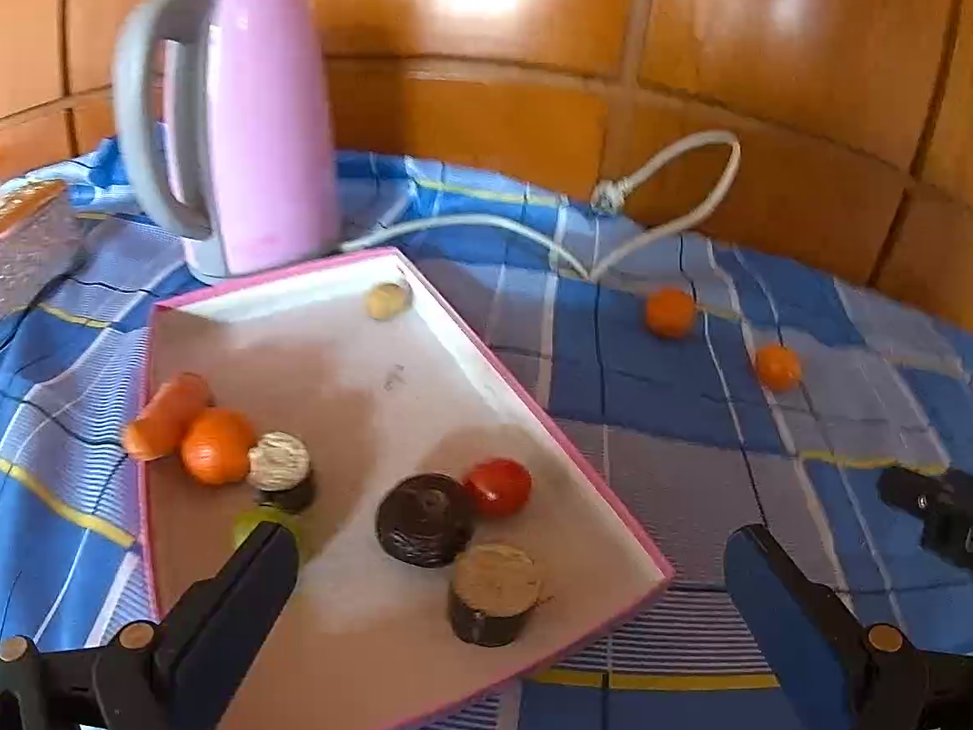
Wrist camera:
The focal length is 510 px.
open gripper how much for the red tomato located at (500, 486)?
A) 29mm
B) 85mm
C) 147mm
D) 50mm
Answer: A
Which is at a greater distance from the camera, the pink kettle located at (239, 127) or the carrot located at (165, 416)?
A) the carrot
B) the pink kettle
Answer: B
Find the depth of the red tomato located at (500, 486).
A) 516mm
B) 796mm
C) 335mm
D) 217mm
Answer: D
